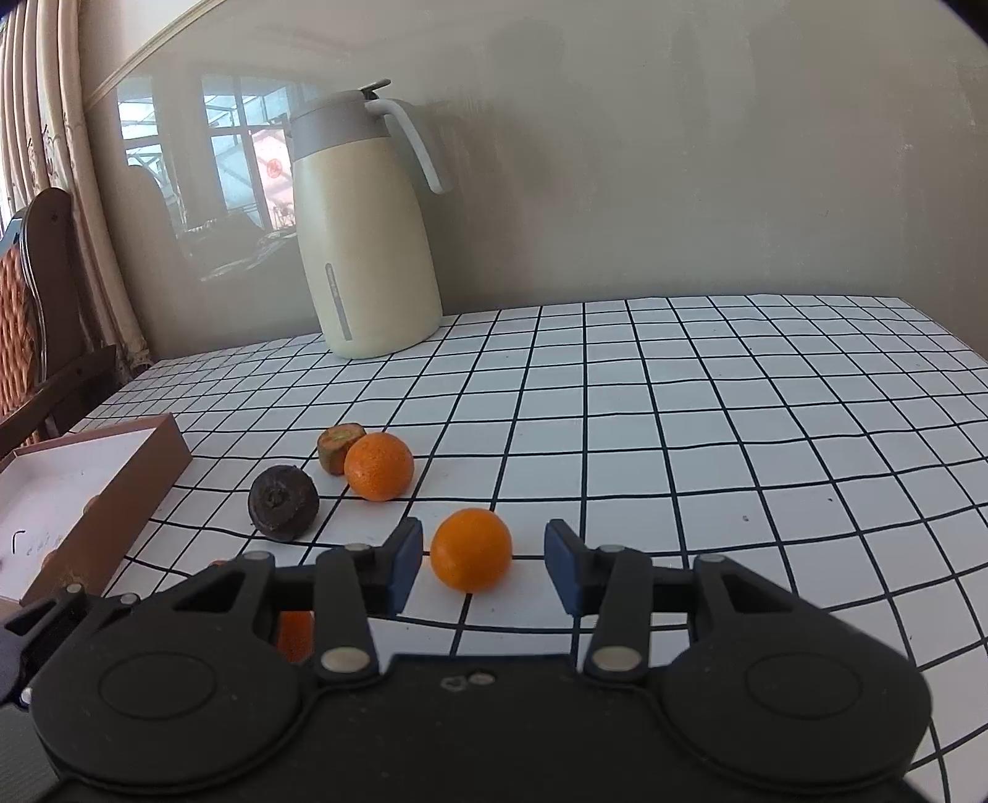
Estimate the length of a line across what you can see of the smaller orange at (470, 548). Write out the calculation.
True span ≈ 3.7 cm
Endpoints: (470, 508), (470, 594)
Span in pixels = 594 - 508 = 86 px
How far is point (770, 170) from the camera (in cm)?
38.8
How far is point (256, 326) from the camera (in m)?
0.63
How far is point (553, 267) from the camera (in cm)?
50.7
